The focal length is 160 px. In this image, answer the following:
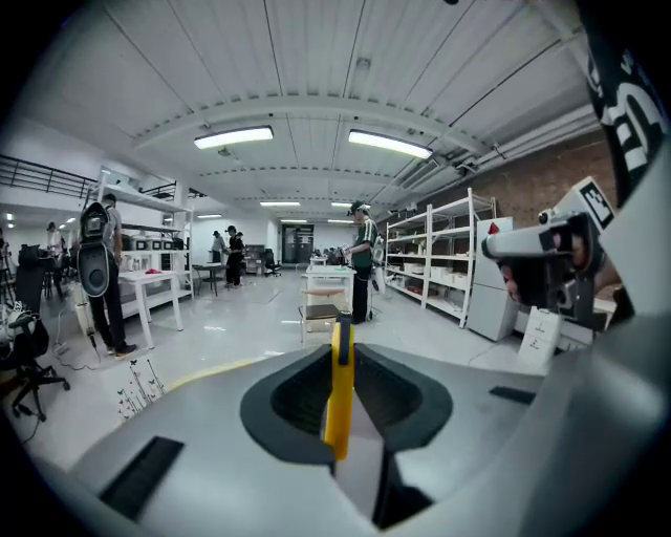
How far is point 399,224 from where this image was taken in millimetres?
4079

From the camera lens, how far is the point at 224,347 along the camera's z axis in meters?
1.433

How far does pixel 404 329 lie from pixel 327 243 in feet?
12.134

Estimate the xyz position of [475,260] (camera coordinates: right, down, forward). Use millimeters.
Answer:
(1983, -112, 1869)

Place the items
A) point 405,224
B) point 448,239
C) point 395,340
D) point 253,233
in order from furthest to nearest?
point 253,233 > point 405,224 > point 448,239 > point 395,340

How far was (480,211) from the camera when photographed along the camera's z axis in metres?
2.175

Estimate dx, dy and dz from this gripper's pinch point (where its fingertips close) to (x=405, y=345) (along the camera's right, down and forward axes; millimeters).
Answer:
(795, 872, 1597)

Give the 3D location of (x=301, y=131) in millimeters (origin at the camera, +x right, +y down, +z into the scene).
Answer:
(-580, -2170, 2019)

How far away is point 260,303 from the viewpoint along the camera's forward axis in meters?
2.913

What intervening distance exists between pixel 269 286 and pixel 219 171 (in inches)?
129.11

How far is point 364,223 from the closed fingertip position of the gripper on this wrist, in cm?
219.1

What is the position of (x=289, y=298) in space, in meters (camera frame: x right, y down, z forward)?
(-1.055, 0.659, 3.360)

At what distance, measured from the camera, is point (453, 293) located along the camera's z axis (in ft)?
9.237

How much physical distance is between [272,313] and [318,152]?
3.069 m

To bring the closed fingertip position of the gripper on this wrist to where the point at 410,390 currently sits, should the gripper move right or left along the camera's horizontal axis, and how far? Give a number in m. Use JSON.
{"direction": "right", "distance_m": 0.025}

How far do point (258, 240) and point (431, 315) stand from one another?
520.0 centimetres

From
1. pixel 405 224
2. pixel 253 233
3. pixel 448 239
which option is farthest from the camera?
pixel 253 233

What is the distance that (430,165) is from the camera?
92.02 inches

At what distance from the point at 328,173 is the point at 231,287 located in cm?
388.5

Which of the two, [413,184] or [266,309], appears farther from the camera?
[413,184]

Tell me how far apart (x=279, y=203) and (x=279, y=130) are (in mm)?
2651

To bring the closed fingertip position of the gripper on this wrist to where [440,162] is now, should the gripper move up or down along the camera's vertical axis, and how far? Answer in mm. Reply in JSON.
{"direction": "up", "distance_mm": 1964}

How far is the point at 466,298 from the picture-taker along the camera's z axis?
6.432 ft

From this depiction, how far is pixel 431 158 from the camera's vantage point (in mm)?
2292

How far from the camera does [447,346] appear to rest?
1.591 meters

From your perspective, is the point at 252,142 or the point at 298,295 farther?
the point at 298,295

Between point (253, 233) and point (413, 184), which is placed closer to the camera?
point (413, 184)
